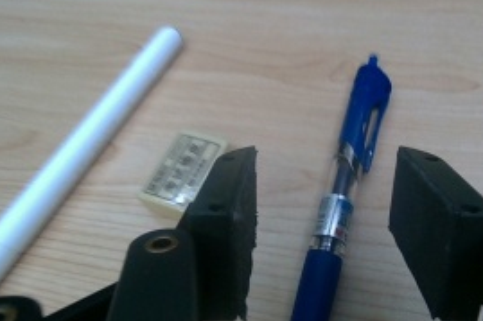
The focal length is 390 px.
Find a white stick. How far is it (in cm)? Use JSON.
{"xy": [60, 171], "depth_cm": 15.0}
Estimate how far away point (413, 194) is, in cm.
8.8
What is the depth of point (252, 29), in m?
0.202
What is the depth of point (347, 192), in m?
0.135
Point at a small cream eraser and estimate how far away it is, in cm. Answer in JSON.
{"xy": [184, 171], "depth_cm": 14.1}
